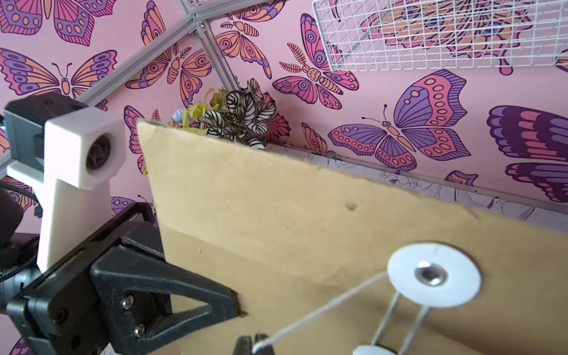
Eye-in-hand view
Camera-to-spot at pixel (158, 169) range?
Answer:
13.1 cm.
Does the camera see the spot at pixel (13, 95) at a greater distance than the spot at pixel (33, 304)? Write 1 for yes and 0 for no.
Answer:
1
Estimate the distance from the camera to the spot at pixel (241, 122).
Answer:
61.2 cm.
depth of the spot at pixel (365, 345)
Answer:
13.5 cm.
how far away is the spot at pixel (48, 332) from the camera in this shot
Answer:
13.4 cm.
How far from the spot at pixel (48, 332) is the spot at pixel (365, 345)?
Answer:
15.1 cm.
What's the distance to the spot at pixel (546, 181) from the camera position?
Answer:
51.8 cm.
